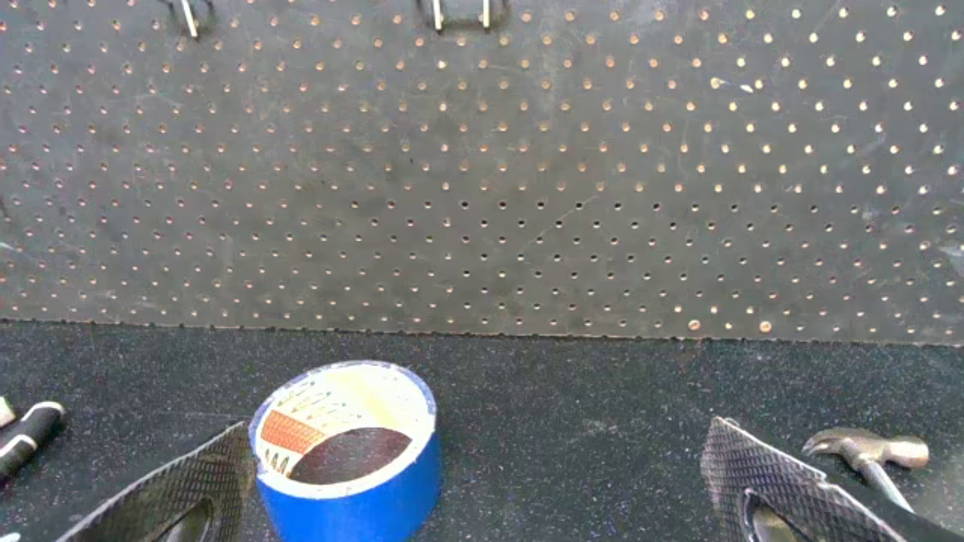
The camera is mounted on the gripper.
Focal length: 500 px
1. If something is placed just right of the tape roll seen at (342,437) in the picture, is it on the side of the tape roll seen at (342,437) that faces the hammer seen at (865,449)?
yes
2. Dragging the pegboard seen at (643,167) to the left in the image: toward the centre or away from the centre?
toward the centre
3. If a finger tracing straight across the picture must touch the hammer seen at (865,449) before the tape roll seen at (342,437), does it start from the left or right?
right
